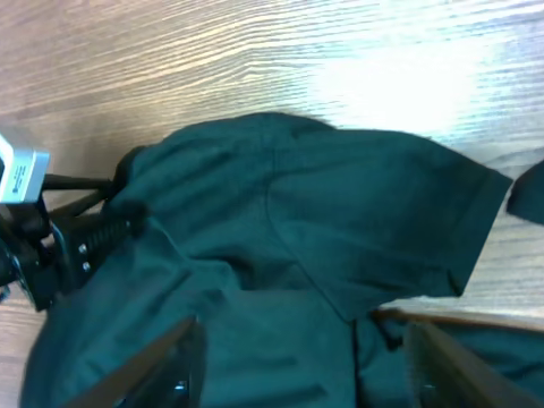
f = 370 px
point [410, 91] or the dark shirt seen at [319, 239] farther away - the dark shirt seen at [319, 239]
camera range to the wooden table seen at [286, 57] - 29.3 cm
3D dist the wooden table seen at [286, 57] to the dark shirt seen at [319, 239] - 14.9 cm
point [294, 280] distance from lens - 29.6 cm
